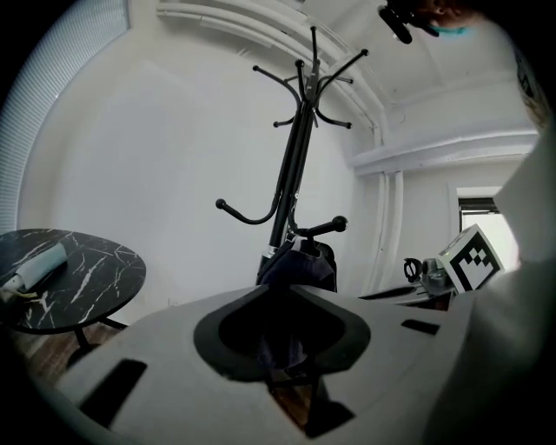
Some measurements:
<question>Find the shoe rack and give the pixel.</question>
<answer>This photo doesn't show any shoe rack.</answer>
